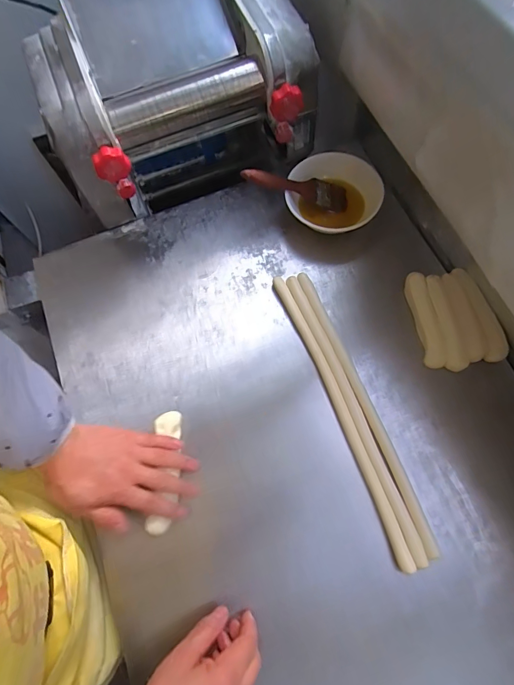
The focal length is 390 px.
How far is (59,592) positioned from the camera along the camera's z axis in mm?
411

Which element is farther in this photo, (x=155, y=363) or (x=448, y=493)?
(x=155, y=363)

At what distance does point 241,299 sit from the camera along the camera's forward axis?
0.61 m

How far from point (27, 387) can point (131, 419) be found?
0.17 metres

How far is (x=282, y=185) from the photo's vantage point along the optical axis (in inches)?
23.53

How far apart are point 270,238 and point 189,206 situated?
0.16 m

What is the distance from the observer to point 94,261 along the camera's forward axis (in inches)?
25.75

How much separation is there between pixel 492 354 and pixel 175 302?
0.47 m

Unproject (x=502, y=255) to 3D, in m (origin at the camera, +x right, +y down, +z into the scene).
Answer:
(0.258, -0.091, 0.400)

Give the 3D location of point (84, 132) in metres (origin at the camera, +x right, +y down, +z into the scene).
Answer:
(-0.218, -0.265, 0.501)

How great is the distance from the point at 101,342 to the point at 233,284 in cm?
22.3

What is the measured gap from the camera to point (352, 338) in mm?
569

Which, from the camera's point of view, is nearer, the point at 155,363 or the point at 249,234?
the point at 155,363

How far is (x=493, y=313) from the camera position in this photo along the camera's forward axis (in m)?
0.54

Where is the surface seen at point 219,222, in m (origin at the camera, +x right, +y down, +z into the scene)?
(-0.064, -0.203, 0.664)

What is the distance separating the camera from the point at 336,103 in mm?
656

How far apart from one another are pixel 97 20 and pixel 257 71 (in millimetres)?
254

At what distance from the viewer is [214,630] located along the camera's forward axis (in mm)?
393

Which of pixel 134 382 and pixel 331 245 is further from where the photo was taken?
pixel 331 245

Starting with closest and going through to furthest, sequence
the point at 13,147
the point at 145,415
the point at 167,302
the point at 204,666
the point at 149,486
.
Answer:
the point at 204,666 → the point at 149,486 → the point at 145,415 → the point at 167,302 → the point at 13,147

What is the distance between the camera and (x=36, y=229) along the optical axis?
1463 millimetres

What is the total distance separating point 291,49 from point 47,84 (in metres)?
0.32

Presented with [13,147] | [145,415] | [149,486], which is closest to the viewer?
[149,486]
